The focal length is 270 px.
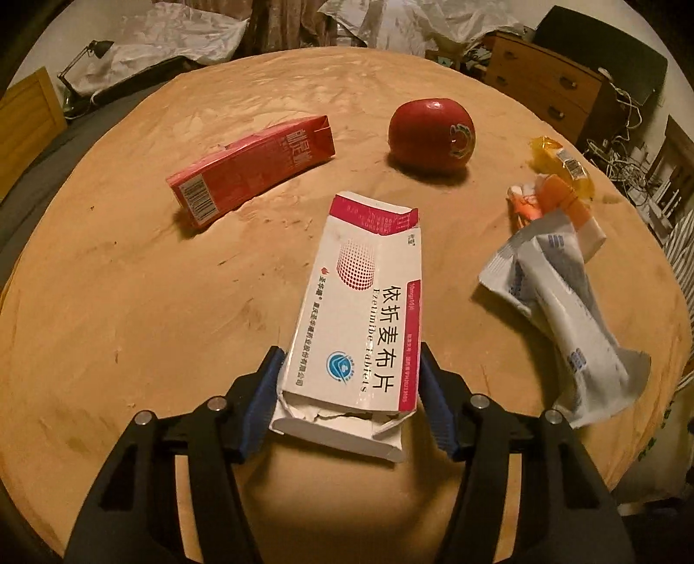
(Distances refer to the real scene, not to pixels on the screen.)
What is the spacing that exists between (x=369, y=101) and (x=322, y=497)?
1.504 ft

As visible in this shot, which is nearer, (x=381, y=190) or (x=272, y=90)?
(x=381, y=190)

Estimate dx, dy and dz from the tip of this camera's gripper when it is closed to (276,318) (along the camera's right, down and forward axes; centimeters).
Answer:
(-3.8, -1.9, 0.0)

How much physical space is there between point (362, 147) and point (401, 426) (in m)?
0.226

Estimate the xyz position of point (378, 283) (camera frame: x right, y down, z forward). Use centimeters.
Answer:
(1.3, -0.2, 12.8)

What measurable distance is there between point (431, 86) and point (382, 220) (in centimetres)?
51.8

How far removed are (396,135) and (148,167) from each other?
28.0 centimetres

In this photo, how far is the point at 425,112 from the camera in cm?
16.5

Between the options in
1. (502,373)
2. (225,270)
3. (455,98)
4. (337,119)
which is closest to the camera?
(502,373)

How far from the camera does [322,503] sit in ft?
0.278

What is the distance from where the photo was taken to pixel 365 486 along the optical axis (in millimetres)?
90

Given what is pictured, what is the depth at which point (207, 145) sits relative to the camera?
244mm

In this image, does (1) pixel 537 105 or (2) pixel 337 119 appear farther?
(1) pixel 537 105

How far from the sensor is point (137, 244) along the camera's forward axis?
0.155 m

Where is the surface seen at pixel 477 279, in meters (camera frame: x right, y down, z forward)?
(0.080, -0.005, 0.153)

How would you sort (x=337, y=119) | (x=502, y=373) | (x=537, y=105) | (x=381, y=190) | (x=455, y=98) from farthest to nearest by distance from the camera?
(x=537, y=105)
(x=455, y=98)
(x=337, y=119)
(x=381, y=190)
(x=502, y=373)

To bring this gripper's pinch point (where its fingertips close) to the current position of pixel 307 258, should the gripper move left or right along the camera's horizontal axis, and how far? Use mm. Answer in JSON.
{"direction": "left", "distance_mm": 25}

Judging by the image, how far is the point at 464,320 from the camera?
0.137 meters

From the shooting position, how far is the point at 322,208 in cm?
17.3

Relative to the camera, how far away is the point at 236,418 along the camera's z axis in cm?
7.1

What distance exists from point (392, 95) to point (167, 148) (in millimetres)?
365

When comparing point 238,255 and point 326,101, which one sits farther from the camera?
point 326,101

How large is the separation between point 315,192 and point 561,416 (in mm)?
190

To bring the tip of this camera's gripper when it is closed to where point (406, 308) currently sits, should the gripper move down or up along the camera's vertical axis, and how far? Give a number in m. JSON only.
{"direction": "up", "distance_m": 0.025}

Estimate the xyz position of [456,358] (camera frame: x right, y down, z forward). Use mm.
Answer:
(54, 36, 125)

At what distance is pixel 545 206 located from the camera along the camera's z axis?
0.163m

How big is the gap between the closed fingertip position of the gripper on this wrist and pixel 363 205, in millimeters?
87
